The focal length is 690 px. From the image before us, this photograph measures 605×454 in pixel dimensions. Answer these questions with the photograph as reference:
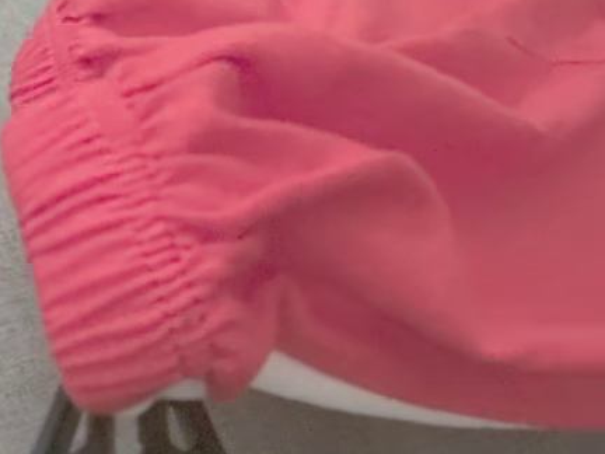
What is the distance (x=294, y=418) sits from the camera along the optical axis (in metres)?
0.162

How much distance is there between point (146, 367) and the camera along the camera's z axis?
76 mm

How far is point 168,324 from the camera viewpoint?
7.7 centimetres

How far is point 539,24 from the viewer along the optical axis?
249 millimetres
